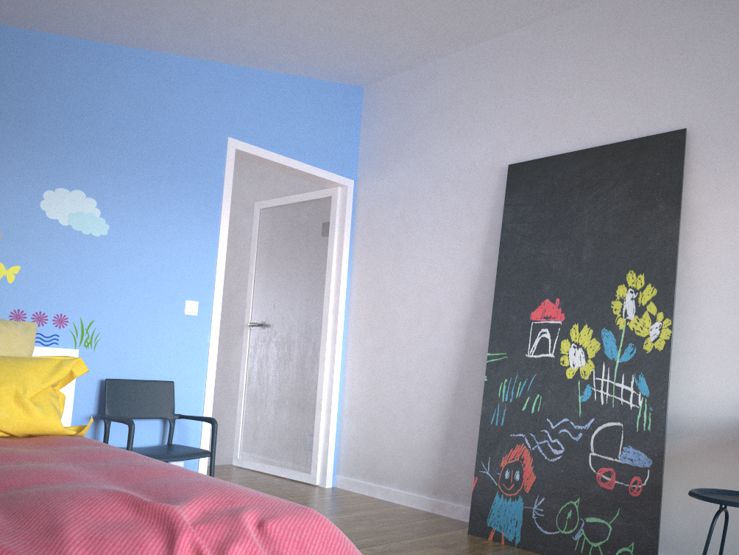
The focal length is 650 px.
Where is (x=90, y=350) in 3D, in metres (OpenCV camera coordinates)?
(-1.41, 0.37, 3.29)

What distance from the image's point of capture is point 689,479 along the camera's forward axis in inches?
111

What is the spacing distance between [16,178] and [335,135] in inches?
82.7

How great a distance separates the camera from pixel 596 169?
332cm

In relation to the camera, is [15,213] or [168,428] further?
[168,428]

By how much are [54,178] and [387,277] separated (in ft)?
6.72

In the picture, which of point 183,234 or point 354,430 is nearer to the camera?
point 183,234

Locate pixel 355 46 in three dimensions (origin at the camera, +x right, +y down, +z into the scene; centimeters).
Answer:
(-8, -134, 388)

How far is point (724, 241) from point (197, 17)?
266cm

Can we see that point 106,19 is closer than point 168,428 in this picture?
Yes

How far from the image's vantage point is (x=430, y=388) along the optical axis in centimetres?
392

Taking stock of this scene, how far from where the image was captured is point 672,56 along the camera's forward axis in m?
3.18

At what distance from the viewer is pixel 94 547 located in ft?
4.11

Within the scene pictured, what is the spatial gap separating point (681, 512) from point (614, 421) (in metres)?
0.47

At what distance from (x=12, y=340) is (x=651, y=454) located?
2.78m

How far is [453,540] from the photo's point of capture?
3.15 metres

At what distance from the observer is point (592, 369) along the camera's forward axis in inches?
120

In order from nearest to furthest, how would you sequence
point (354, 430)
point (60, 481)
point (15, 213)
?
point (60, 481)
point (15, 213)
point (354, 430)

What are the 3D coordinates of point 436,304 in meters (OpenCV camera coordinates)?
(0.41, 0.16, 3.98)

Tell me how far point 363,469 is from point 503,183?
79.2 inches

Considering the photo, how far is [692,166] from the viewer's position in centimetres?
303

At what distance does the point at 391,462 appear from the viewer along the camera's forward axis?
13.3ft

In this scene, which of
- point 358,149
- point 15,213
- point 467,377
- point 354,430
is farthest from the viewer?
point 358,149
